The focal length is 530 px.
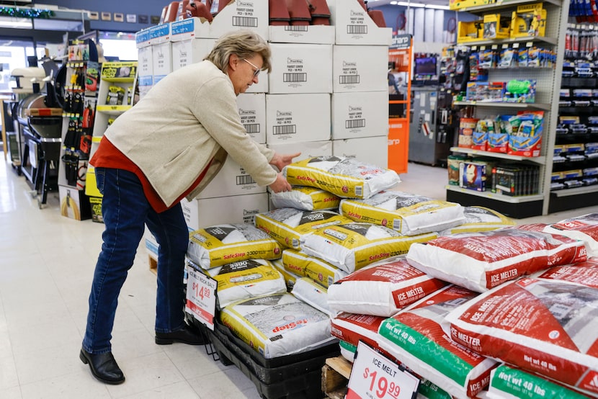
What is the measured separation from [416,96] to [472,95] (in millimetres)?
3733

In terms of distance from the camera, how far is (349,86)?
129 inches

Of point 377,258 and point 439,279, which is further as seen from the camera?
point 377,258

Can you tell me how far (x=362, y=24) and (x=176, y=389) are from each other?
2.30 metres

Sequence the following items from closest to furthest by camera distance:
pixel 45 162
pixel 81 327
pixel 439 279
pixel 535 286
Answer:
1. pixel 535 286
2. pixel 439 279
3. pixel 81 327
4. pixel 45 162

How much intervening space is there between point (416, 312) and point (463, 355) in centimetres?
24

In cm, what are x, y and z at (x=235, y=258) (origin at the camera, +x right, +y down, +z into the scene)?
(-31, 29, 261)

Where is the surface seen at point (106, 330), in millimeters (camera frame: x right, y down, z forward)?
(-865, 589, 2393)

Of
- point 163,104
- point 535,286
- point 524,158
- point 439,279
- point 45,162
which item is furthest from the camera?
point 45,162

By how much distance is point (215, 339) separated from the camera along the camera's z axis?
2436mm

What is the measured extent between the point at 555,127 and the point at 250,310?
14.0ft

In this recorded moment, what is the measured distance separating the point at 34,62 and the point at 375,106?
7.43 meters

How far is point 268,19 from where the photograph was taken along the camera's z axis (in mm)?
2992

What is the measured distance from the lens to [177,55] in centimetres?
293

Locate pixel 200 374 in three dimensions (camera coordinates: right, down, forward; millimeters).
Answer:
(-455, 808, 2457)

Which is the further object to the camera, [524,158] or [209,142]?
[524,158]

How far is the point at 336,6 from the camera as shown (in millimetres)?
3150

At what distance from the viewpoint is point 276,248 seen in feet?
9.06

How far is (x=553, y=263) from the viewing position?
5.81ft

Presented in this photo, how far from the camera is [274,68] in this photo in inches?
117

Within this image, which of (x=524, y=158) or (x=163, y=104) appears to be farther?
(x=524, y=158)

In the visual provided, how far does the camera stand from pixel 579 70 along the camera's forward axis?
5.49 metres

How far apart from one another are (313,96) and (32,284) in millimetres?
2332
